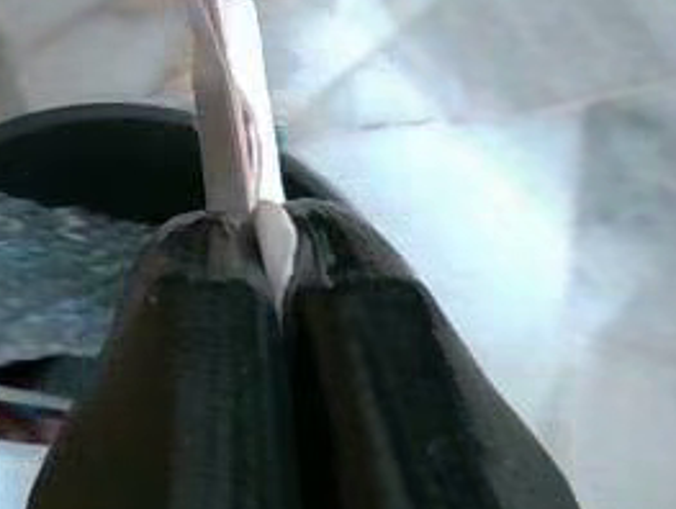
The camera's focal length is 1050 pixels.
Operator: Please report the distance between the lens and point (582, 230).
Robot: Approx. 0.865 m.
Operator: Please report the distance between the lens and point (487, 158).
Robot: Approx. 0.866 m.
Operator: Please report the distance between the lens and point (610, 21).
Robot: Approx. 0.921 m.
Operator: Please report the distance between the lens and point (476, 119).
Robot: Approx. 0.873 m.
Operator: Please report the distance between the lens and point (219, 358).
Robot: Approx. 0.067 m.
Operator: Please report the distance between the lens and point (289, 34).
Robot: Approx. 0.864 m.
